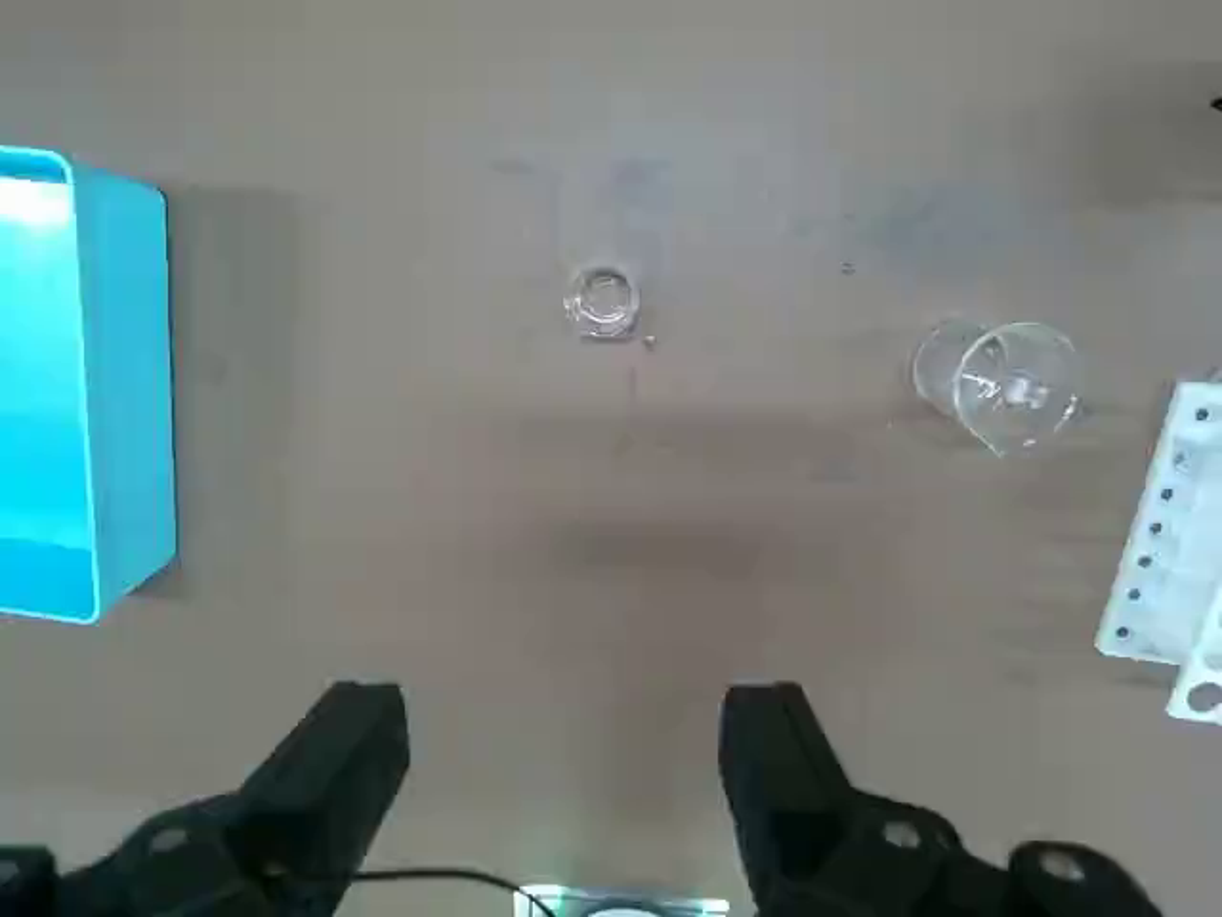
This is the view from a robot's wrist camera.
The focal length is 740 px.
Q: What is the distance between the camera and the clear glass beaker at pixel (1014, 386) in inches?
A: 21.4
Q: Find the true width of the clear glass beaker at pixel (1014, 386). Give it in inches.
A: 4.8
